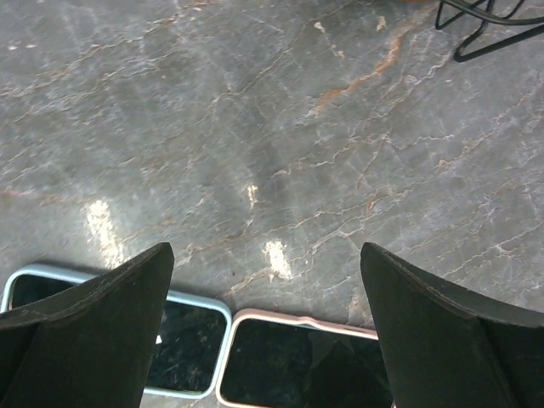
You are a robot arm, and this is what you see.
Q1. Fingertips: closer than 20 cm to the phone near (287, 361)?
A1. yes

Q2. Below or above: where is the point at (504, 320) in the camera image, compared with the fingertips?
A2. below

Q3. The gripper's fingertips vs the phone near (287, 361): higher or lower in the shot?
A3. higher

